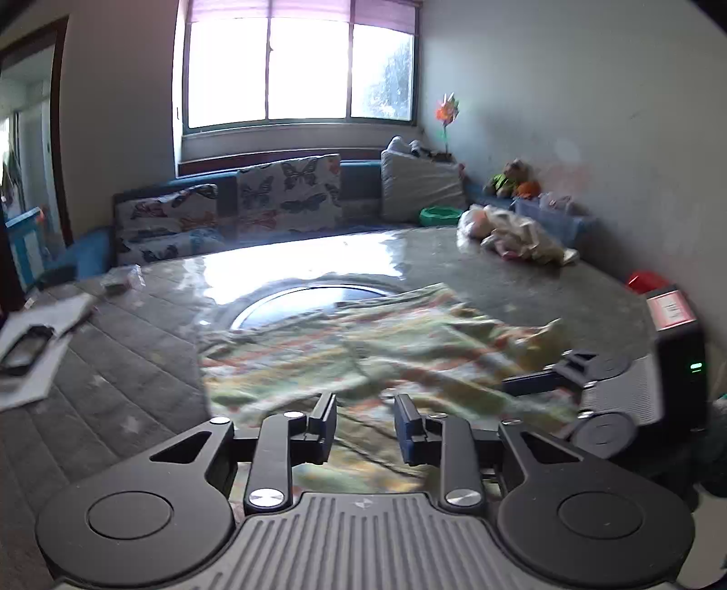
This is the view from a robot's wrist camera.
**Question:** Estimate the distance from the camera to the surface at x=510, y=53. Tell me briefly.
**Answer:** Somewhere near 1.58 m.

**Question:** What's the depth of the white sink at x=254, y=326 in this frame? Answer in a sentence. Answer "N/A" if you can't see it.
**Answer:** N/A

**Question:** Locate a dark round inset and estimate the distance from the camera (meters). Answer "N/A" if you can't see it.
**Answer:** x=314, y=300, 0.46 m

